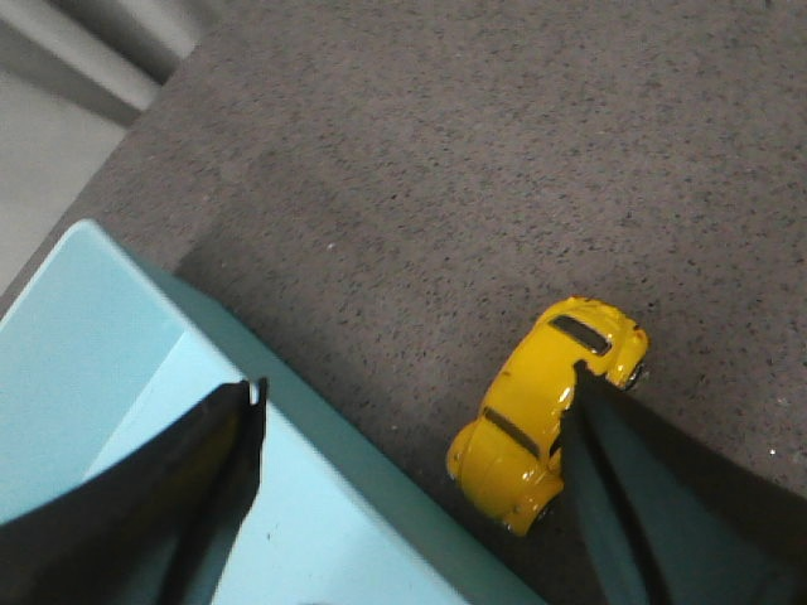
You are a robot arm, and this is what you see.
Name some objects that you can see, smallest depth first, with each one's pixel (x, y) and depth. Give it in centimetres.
yellow toy car: [507, 461]; 24.8 cm
light blue box: [104, 348]; 36.8 cm

